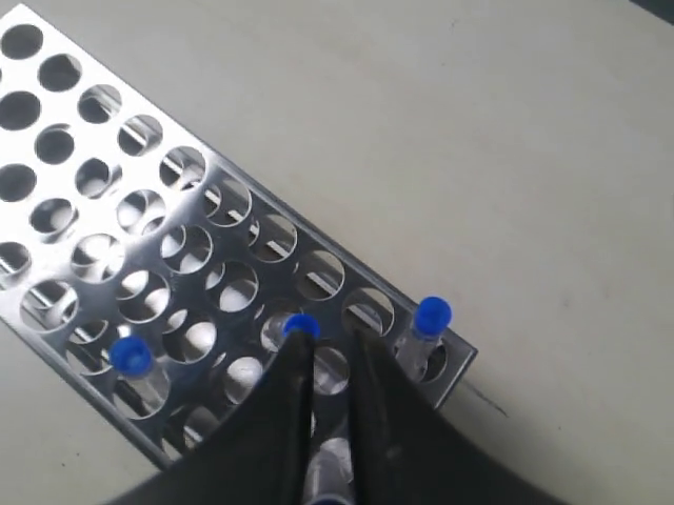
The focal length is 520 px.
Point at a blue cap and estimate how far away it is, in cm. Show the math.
Location: (130, 352)
Edges: (131, 336), (131, 376)
Span in the image = 376 − 336 = 40 px
True span ≈ 1.3 cm
Distance from the camera = focal length × true span / span in the image = 520 × 1.3 / 40 = 16.9 cm
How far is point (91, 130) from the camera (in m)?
0.239
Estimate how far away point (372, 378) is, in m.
0.093
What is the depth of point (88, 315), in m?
0.213
